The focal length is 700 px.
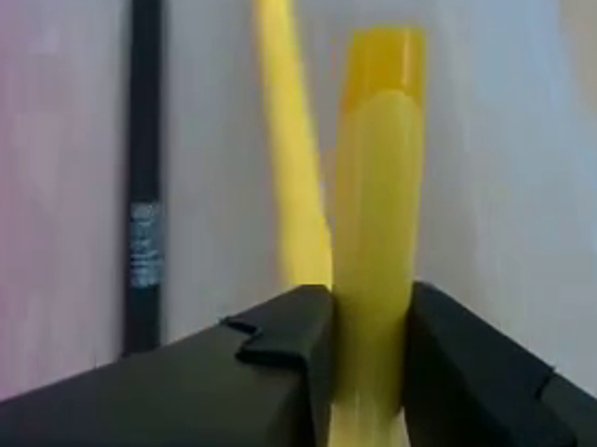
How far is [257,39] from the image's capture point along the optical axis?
0.176m

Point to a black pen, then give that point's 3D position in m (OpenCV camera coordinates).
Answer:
(144,146), at (-0.038, -0.019, 0.166)

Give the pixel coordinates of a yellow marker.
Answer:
(375, 172)

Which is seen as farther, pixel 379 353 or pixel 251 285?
pixel 251 285

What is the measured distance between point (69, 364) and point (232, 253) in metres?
0.044

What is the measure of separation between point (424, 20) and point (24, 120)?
0.106 m

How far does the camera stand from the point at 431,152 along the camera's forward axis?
0.566 ft

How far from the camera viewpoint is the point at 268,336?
76mm

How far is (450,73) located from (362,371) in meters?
0.107

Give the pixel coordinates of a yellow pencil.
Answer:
(279, 84)

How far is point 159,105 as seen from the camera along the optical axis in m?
0.169

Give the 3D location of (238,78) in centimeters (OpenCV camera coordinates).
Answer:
(-1.5, -3.7, 17.5)

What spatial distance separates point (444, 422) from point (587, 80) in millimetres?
136

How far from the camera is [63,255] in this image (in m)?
0.161

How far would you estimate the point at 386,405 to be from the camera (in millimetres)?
93

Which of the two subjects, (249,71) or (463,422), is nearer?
(463,422)

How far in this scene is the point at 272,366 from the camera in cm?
6.8

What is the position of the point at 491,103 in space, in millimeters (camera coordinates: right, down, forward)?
(49, -31, 177)

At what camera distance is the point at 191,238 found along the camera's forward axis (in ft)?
0.538

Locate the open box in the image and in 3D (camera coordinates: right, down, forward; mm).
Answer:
(538, 127), at (60, -24, 176)

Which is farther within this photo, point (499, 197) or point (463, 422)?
point (499, 197)
